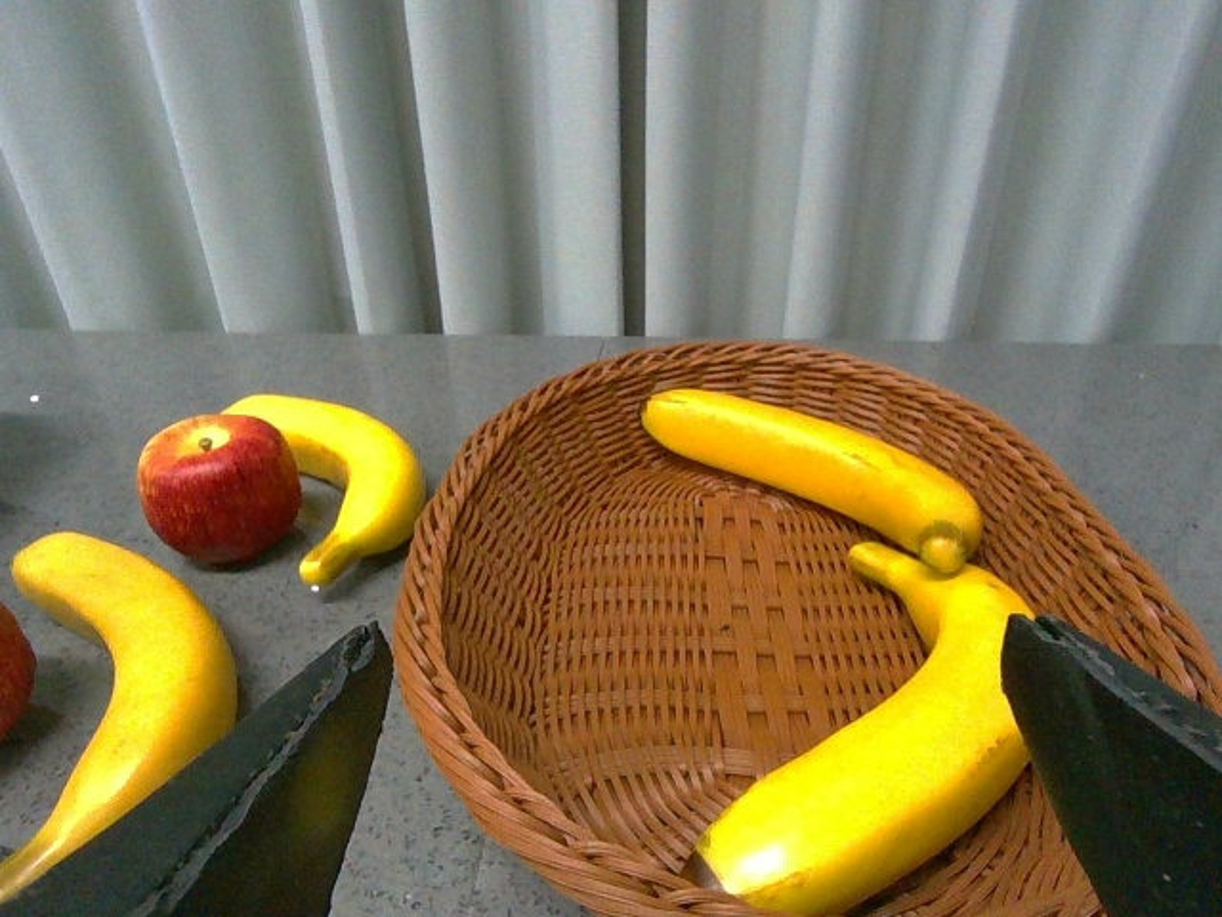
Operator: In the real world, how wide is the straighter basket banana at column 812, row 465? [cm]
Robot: 3.9
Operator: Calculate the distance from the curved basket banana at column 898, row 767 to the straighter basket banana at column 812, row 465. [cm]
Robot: 17.9
